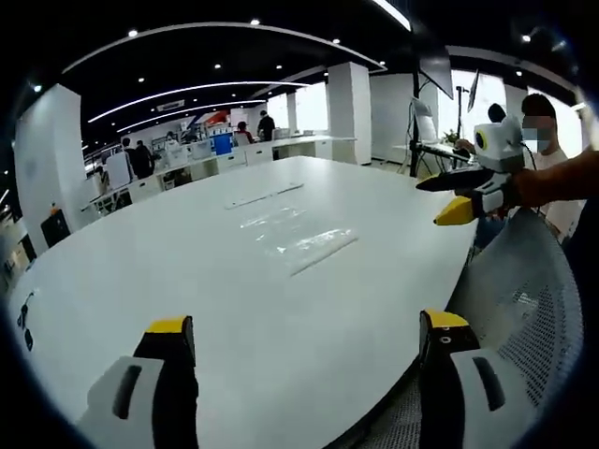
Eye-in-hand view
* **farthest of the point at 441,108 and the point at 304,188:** The point at 441,108.
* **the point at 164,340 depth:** 0.06 meters.
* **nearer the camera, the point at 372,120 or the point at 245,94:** The point at 372,120.
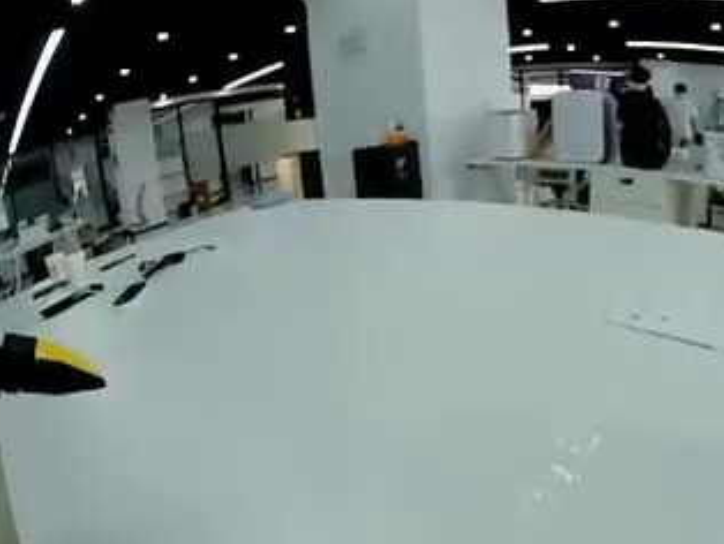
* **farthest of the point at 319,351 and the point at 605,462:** The point at 319,351.
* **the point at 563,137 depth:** 2.97 meters.
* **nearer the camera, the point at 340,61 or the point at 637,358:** The point at 637,358.
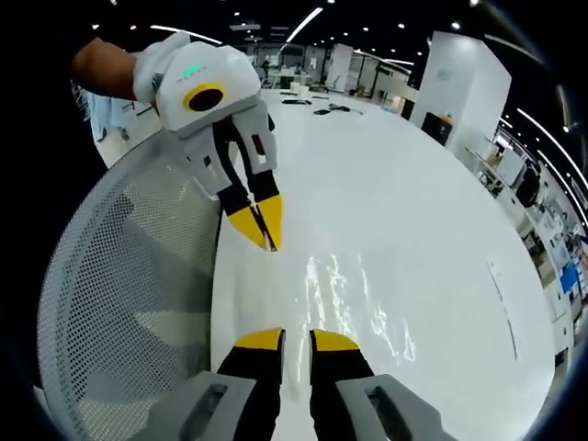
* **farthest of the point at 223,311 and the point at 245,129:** The point at 223,311.
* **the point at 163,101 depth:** 0.09 meters.
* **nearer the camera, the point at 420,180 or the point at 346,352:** The point at 346,352.
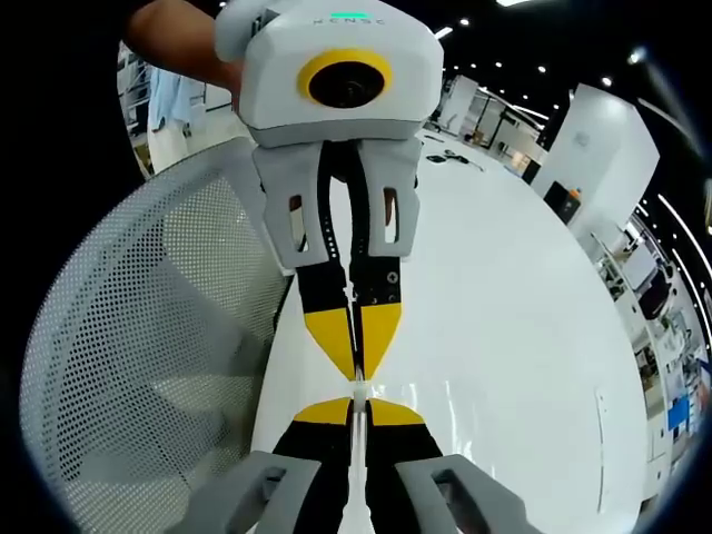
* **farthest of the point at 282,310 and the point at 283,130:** The point at 282,310.
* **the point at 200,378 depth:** 0.16 meters.
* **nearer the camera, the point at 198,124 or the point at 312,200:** The point at 312,200.
